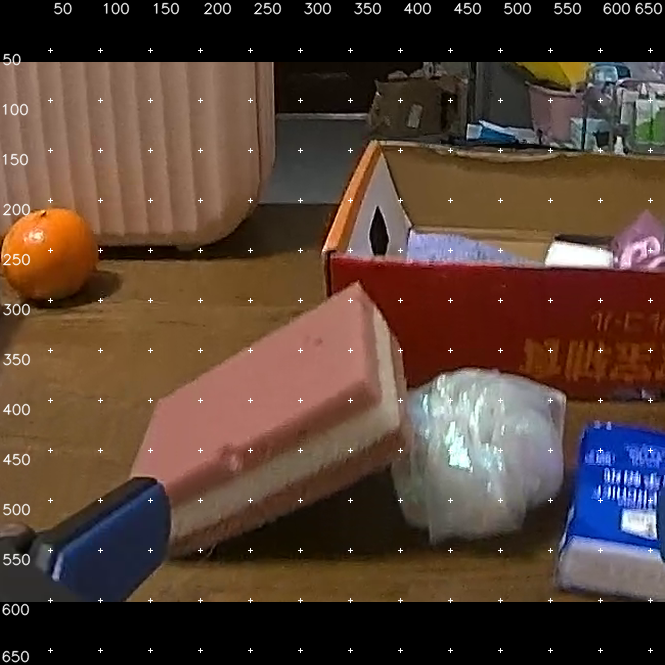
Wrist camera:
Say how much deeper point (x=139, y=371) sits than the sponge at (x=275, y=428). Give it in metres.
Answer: 0.154 m
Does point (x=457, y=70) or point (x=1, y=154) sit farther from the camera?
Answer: point (x=457, y=70)
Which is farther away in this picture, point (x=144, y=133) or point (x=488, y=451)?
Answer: point (x=144, y=133)
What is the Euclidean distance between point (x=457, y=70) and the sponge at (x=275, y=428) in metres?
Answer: 4.435 m
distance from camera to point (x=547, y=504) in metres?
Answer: 0.282 m
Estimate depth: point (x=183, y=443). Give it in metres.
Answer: 0.263 m
